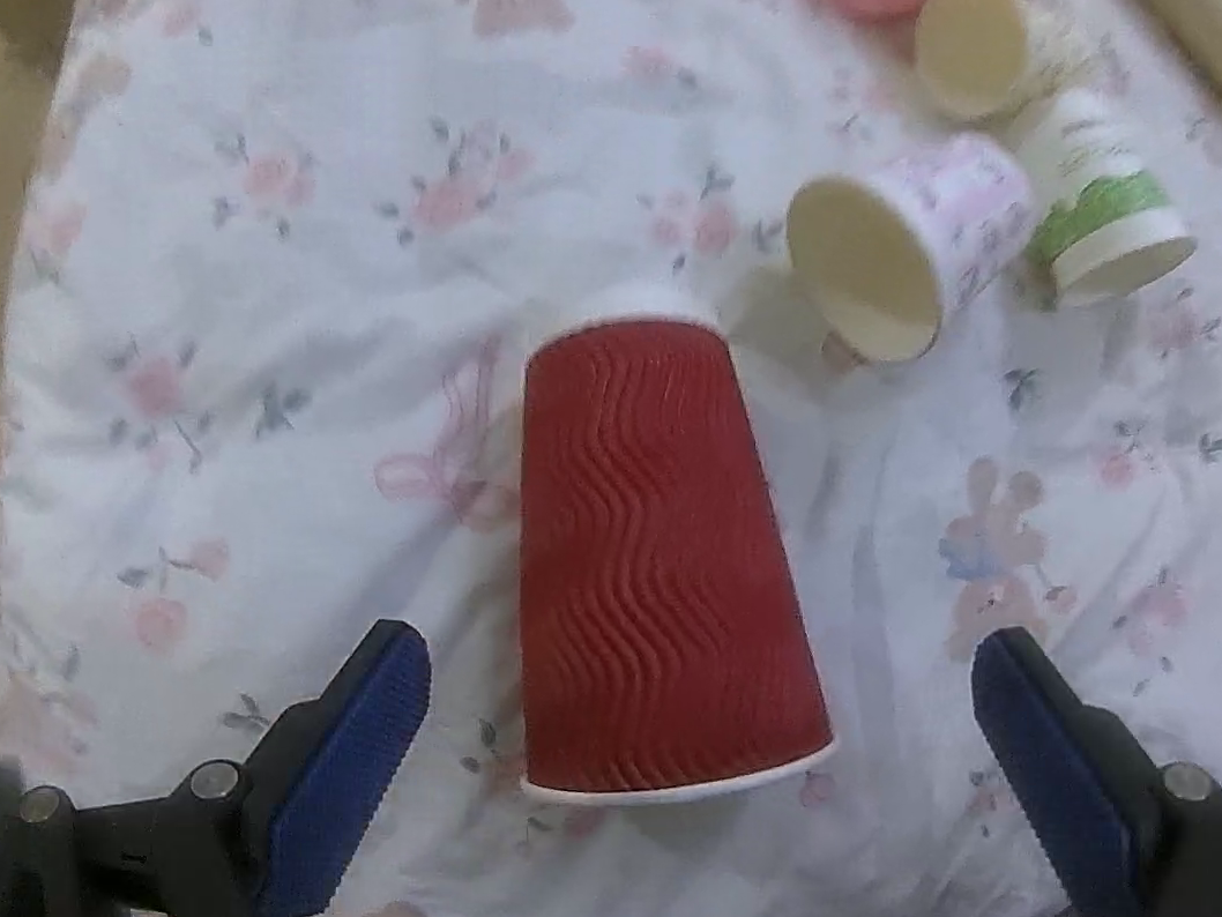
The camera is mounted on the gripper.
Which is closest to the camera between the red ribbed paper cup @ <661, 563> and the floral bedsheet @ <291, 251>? the red ribbed paper cup
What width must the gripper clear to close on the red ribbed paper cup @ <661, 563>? 6.8cm
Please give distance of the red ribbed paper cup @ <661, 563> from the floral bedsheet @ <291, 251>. 17.1cm
